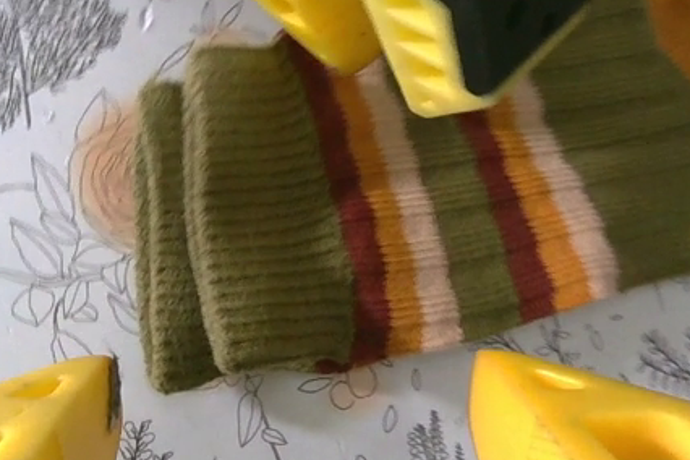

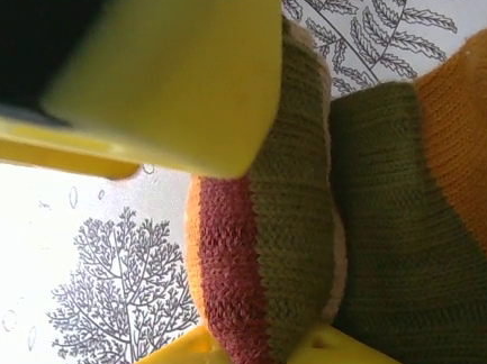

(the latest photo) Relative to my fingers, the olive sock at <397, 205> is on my right.
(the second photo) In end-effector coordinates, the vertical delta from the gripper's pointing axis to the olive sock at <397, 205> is 1.1 inches up.
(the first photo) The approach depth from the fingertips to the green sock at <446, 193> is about 3.1 inches.
